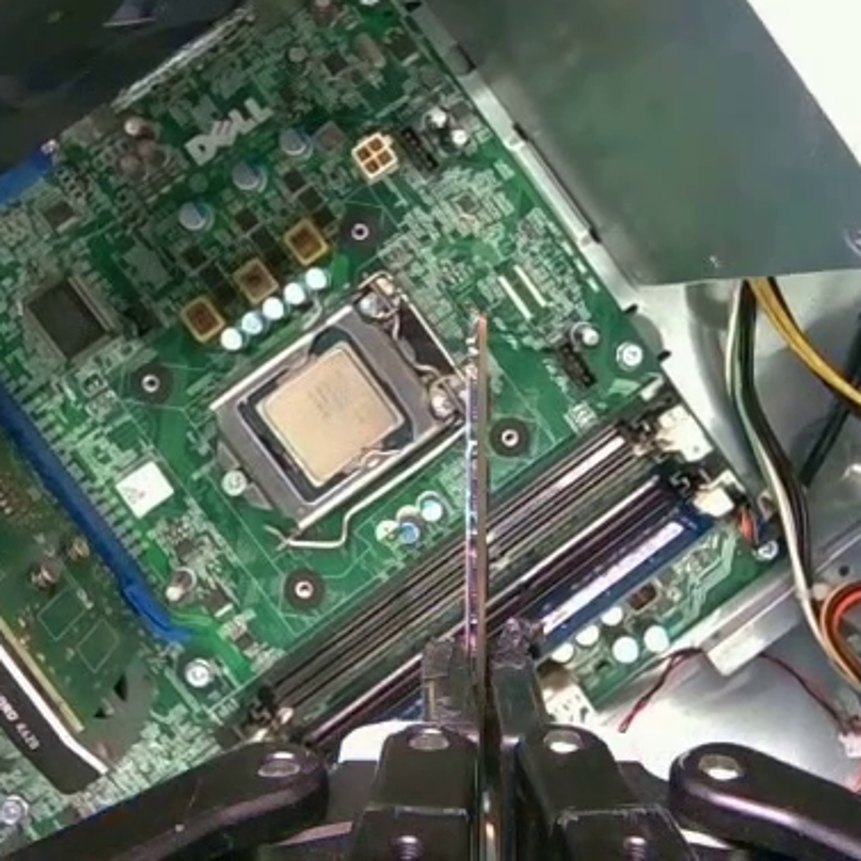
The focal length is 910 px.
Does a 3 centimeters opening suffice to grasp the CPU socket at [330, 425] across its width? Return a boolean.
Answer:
false
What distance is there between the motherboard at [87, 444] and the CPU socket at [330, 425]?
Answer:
about 7 centimeters
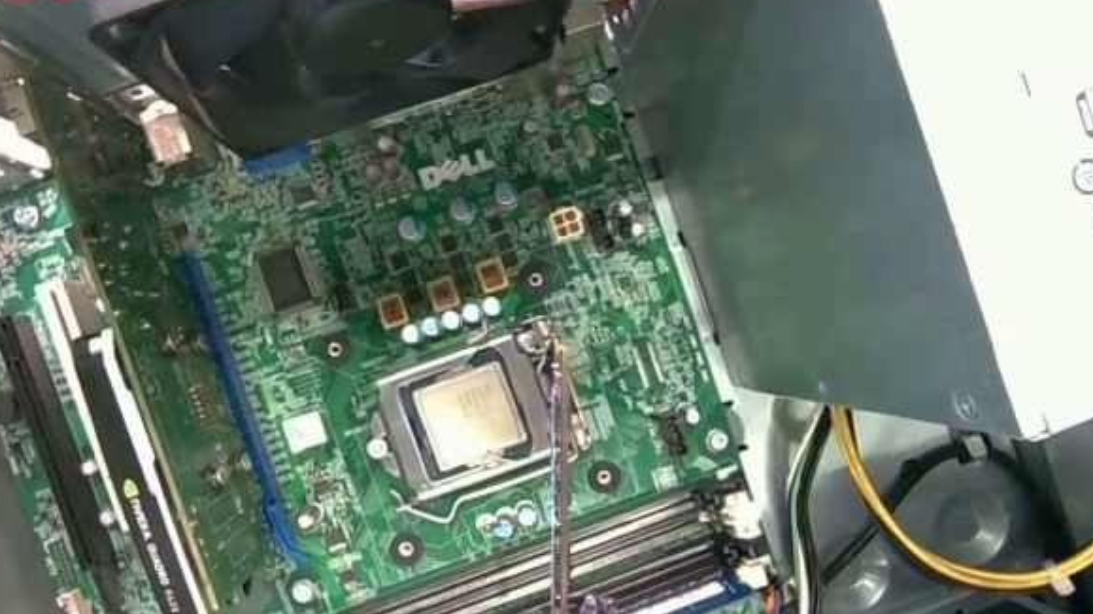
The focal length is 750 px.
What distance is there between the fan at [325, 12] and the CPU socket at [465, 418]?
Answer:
about 14 centimeters
